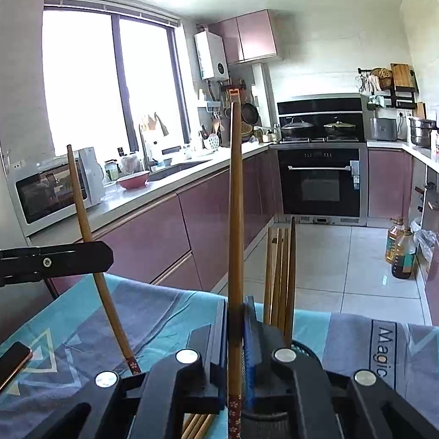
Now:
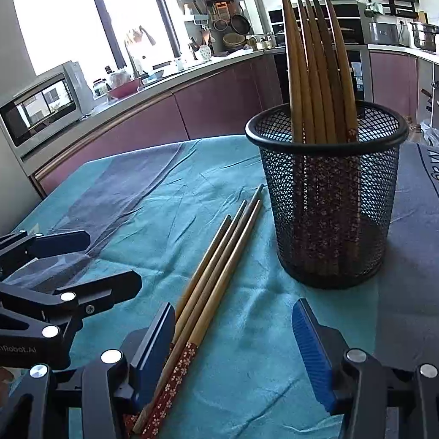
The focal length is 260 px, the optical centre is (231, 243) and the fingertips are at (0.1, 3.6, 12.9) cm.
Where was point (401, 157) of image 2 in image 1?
[350, 343]
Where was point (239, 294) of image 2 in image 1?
out of view
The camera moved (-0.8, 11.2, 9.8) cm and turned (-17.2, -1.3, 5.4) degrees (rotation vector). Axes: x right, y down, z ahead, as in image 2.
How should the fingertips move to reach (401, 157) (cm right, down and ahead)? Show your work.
In image 1: (350, 343)
Lens distortion: too large to triangulate
Depth ≈ 23.0 cm
Right of the camera ≈ 18.8 cm
Down from the camera ≈ -9.5 cm
Offset = (right, down, depth) − fingertips = (18.8, -9.5, 23.0) − (0.1, 3.6, 12.9) = (18.7, -13.1, 10.1) cm
Is that point where the fingertips would close? no
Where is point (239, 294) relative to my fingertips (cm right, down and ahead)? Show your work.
In image 1: out of view, so can't triangulate
Depth ≈ 17.4 cm
Right of the camera = (x − centre x) × depth / focal length = (239 − 231) × 17.4 / 260 = 0.5 cm
Down from the camera = (y − centre y) × depth / focal length = (294 − 243) × 17.4 / 260 = 3.4 cm
Offset = (right, down, depth) − fingertips = (0.5, 3.4, 17.4) − (0.1, 3.6, 12.9) = (0.4, -0.2, 4.5) cm
Is that point where the fingertips would close? no
